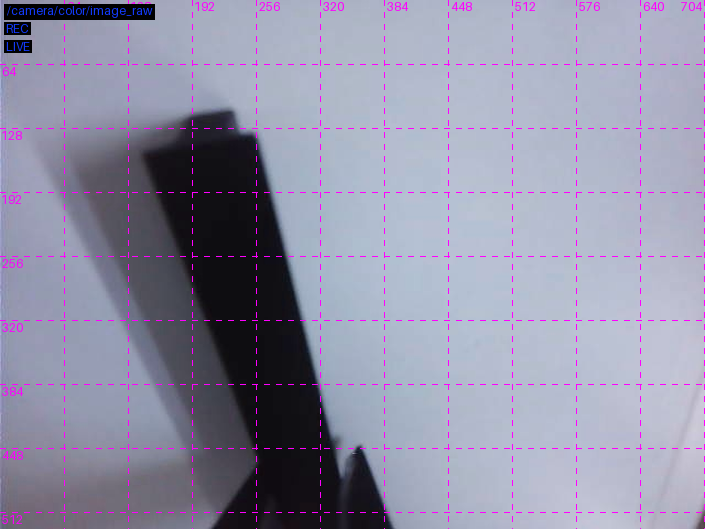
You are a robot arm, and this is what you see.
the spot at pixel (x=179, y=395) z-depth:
10 cm.
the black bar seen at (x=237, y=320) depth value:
8 cm.
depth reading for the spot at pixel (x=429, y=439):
12 cm.
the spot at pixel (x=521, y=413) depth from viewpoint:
12 cm.
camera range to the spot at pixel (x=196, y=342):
10 cm.
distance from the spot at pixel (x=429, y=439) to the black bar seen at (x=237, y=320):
6 cm.
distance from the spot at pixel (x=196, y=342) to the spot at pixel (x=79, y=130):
4 cm.
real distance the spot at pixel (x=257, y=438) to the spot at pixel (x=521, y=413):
7 cm.
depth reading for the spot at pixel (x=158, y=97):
8 cm.
